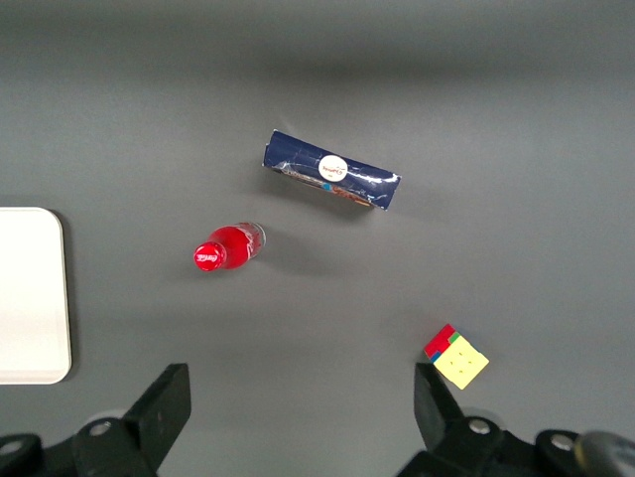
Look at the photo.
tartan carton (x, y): not visible
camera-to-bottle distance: 422mm
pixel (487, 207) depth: 565mm
